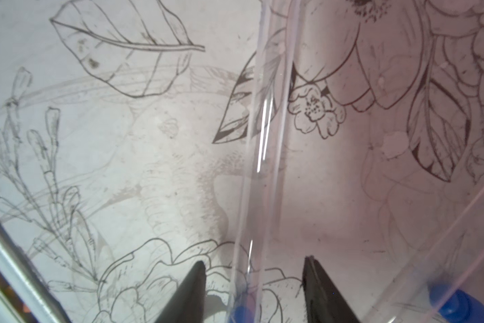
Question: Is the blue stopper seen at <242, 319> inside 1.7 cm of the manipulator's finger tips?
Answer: no

